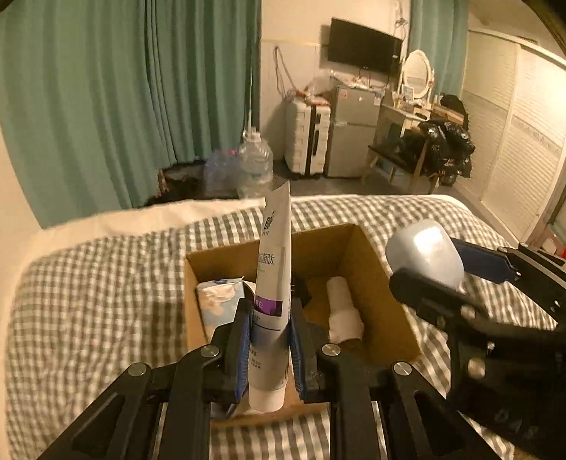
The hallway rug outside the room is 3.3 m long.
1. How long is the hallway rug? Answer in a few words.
3.3 m long
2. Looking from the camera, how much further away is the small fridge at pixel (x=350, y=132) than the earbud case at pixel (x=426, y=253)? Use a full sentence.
Behind the earbud case at pixel (x=426, y=253), at a greater camera distance, sits the small fridge at pixel (x=350, y=132), by 165.7 centimeters.
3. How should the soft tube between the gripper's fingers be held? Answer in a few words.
Gently, without squeezing it hard
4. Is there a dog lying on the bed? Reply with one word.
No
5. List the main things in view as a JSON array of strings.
["tube", "cardboard box", "checked bedding", "curtains", "suitcase", "fridge", "television", "mirror", "large clear bottle", "black plastic bag", "gripper"]
